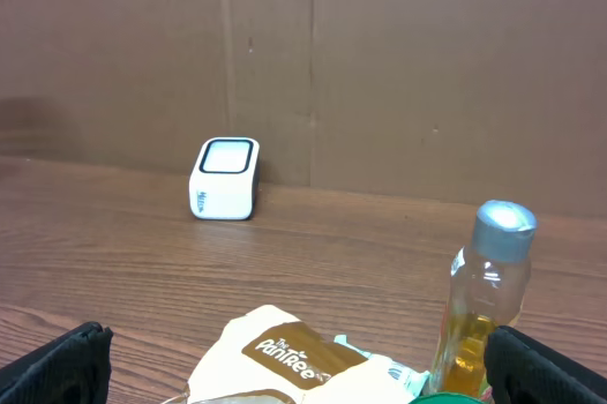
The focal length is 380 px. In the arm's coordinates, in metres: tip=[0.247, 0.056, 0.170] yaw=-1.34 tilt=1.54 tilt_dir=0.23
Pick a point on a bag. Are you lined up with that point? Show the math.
Bag: pixel (286, 358)
Going straight down, the gripper lands: below the picture
Error right in the picture ≈ -0.013 m
Error up in the picture ≈ 0.108 m
Picture right, in the arm's axes = (cos(yaw), sin(yaw)) = (cos(-1.34), sin(-1.34)) = (0.229, -0.973)
Picture up, in the arm's axes = (-sin(yaw), cos(yaw)) = (0.973, 0.229)
Move = error right · picture right + error up · picture up = -0.013 · (0.229, -0.973) + 0.108 · (0.973, 0.229) = (0.102, 0.037) m
Goal = tip + move = (0.247, 0.056) + (0.102, 0.037) = (0.349, 0.093) m
Length of the move = √(0.102² + 0.037²) = 0.109 m
Lined up (within 0.02 m)? 0.109 ≥ 0.02, so no
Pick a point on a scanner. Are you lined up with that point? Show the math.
Scanner: pixel (225, 179)
Going straight down, the gripper lands: below the picture
Error right in the picture ≈ -0.114 m
Error up in the picture ≈ 0.414 m
Picture right, in the arm's axes = (cos(yaw), sin(yaw)) = (cos(-1.34), sin(-1.34)) = (0.229, -0.973)
Picture up, in the arm's axes = (-sin(yaw), cos(yaw)) = (0.973, 0.229)
Move = error right · picture right + error up · picture up = -0.114 · (0.229, -0.973) + 0.414 · (0.973, 0.229) = (0.377, 0.206) m
Goal = tip + move = (0.247, 0.056) + (0.377, 0.206) = (0.624, 0.262) m
Length of the move = √(0.377² + 0.206²) = 0.430 m
Lined up (within 0.02 m)? 0.430 ≥ 0.02, so no
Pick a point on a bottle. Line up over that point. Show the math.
Bottle: pixel (481, 303)
Going straight down, the gripper lands: below the picture
Error right in the picture ≈ 0.100 m
Error up in the picture ≈ 0.097 m
Picture right, in the arm's axes = (cos(yaw), sin(yaw)) = (cos(-1.34), sin(-1.34)) = (0.229, -0.973)
Picture up, in the arm's axes = (-sin(yaw), cos(yaw)) = (0.973, 0.229)
Move = error right · picture right + error up · picture up = 0.100 · (0.229, -0.973) + 0.097 · (0.973, 0.229) = (0.117, -0.075) m
Goal = tip + move = (0.247, 0.056) + (0.117, -0.075) = (0.364, -0.019) m
Length of the move = √(0.117² + (-0.075)²) = 0.139 m
Lined up before moving (within 0.02 m)? 0.139 ≥ 0.02, so no
